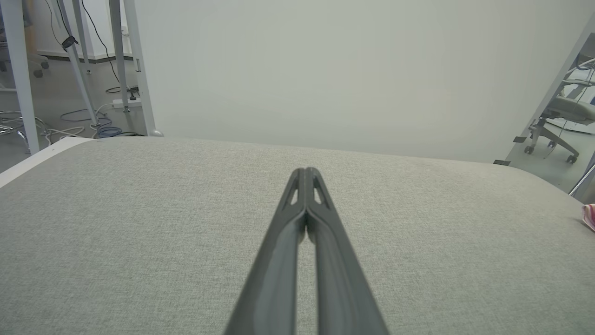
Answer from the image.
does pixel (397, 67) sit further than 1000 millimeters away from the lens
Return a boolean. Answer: false
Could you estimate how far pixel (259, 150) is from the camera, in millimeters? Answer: 456 millimeters
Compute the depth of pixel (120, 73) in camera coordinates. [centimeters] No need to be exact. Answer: 131 centimeters
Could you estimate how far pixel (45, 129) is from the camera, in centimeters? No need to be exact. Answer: 115 centimeters
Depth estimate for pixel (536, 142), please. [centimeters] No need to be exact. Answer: 191 centimeters
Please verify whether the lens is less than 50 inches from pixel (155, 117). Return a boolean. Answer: true
